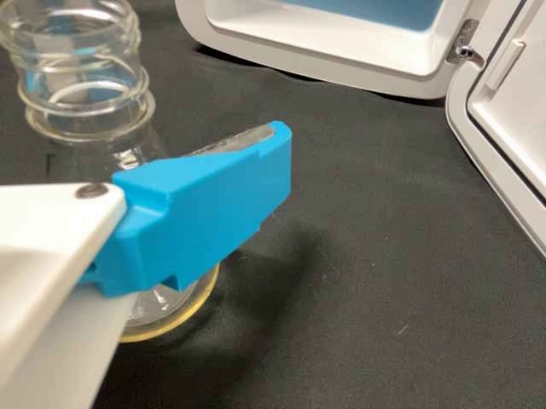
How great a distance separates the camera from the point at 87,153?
0.12m

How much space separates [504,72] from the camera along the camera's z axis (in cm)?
26.1

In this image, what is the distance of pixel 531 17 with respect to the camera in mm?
240

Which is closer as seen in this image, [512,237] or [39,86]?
[39,86]

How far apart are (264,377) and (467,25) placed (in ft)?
0.96

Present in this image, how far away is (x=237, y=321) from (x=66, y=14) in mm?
149

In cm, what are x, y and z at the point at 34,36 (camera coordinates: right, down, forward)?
(-6.0, -4.3, 9.6)

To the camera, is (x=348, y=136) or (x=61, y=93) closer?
(x=61, y=93)

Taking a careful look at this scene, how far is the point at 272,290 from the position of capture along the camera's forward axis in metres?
0.21

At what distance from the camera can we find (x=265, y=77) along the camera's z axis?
34.9 cm

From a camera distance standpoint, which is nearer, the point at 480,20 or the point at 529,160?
the point at 529,160

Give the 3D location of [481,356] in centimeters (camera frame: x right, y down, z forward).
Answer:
(10.9, 7.8, 19.3)

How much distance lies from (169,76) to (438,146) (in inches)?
9.41

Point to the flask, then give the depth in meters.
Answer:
(81, 95), 0.107 meters

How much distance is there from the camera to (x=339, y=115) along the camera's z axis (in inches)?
12.64

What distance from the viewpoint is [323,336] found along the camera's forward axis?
0.629ft

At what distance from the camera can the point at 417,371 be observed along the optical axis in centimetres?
18.5

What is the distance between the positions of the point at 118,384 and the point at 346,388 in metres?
0.10
